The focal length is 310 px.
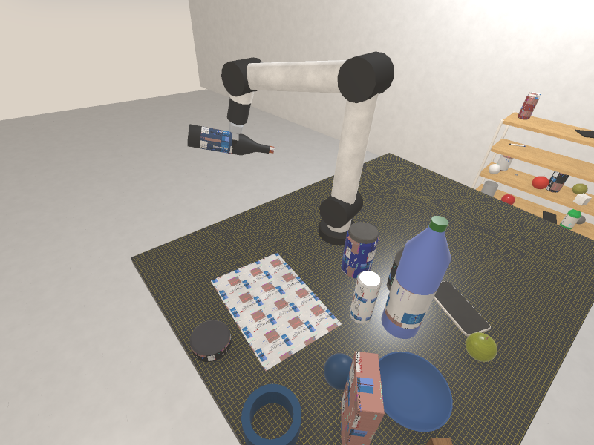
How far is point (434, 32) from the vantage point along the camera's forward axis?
2278mm

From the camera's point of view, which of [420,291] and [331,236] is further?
[331,236]

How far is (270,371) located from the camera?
2.144 ft

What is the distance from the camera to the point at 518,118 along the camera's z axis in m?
1.869

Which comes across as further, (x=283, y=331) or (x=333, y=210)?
(x=333, y=210)

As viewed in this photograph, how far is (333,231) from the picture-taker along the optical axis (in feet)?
3.209

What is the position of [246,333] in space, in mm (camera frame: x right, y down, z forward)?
(-115, 256, 721)

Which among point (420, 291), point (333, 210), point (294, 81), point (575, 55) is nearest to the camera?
point (420, 291)

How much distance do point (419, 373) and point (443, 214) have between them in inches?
25.96

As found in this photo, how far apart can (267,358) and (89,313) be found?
48.84 inches

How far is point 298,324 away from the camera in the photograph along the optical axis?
29.37 inches

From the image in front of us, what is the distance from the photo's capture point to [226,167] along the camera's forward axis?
106.62 inches

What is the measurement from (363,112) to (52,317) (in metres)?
1.648

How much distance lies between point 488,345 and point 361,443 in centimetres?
35.4

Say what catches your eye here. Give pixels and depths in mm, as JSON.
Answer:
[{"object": "box", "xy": [361, 400], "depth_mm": 442}, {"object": "bottle", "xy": [416, 279], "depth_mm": 615}, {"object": "can", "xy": [364, 297], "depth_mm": 693}]

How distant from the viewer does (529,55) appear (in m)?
1.967

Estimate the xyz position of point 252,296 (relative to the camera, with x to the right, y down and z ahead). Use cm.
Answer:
(-11.4, 19.0, 80.8)

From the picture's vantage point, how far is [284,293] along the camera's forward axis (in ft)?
2.689
